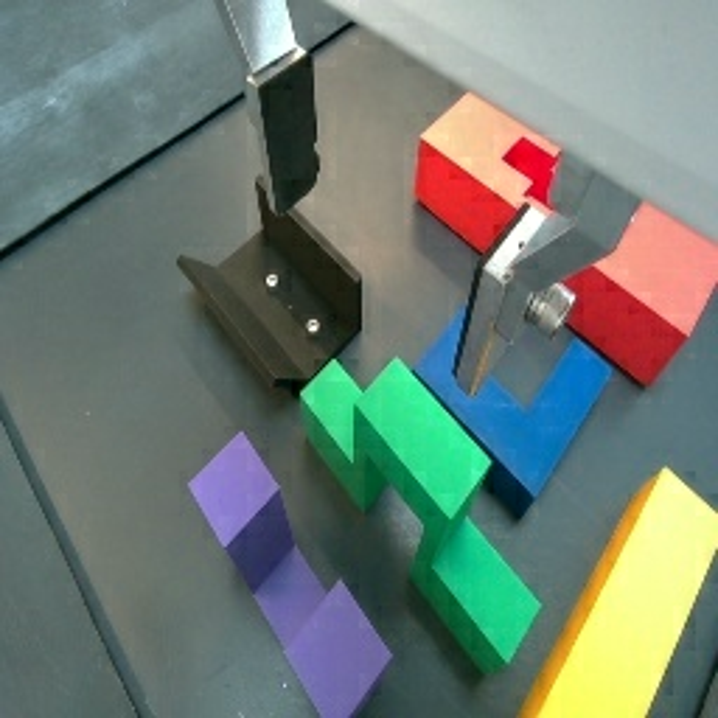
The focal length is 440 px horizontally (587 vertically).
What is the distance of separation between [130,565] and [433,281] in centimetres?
27.7

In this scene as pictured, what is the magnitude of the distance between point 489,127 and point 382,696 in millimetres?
341

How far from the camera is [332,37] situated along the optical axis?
0.546 m

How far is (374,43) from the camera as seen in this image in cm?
54.0

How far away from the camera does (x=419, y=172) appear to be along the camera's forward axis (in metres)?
0.396

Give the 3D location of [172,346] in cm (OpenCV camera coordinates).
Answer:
(-14.3, -0.7, 35.1)

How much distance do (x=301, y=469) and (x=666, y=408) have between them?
10.75 inches

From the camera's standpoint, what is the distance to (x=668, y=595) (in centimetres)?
23.5

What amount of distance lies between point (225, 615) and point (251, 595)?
17 mm

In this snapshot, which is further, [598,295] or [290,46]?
[598,295]

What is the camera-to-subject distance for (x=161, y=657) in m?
0.257

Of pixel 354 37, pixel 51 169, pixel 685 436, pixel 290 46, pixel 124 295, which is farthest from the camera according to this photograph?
pixel 354 37

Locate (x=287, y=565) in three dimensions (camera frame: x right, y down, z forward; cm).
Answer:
(-3.5, 8.7, 24.4)

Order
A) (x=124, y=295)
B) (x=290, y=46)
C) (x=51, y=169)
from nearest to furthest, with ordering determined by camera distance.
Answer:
(x=290, y=46), (x=124, y=295), (x=51, y=169)

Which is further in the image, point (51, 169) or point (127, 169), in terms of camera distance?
point (127, 169)

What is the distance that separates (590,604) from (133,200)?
1.465 feet

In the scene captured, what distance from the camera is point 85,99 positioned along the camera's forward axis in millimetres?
418

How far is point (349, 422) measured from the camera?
0.270 meters

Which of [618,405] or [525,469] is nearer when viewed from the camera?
[525,469]

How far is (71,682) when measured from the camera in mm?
230

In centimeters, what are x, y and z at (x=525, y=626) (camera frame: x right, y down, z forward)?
(8.9, 10.3, 22.2)

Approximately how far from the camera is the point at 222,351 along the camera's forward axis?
347mm

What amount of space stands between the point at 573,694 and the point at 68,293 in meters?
0.423
